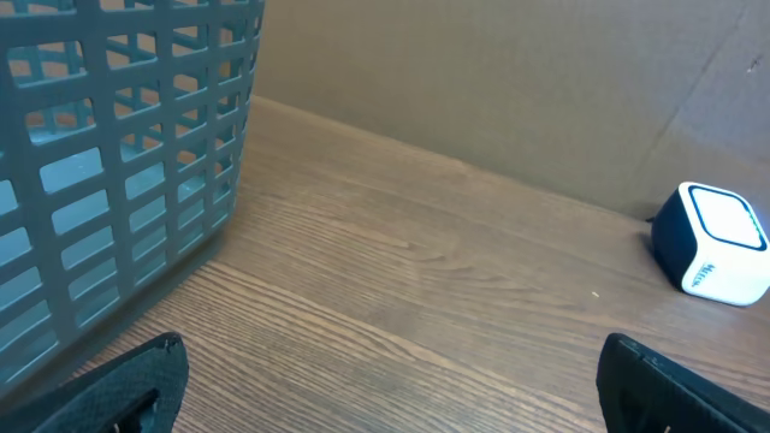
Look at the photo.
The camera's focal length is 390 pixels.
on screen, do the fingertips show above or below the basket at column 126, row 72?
The fingertips appear below the basket at column 126, row 72 in the photo.

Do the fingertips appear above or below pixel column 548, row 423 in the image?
The fingertips appear above pixel column 548, row 423 in the image.

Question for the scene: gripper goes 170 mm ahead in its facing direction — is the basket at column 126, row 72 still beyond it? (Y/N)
N

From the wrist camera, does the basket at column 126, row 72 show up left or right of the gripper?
I'm going with left.

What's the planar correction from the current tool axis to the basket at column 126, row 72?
Go 115 mm to the left and 54 mm up.

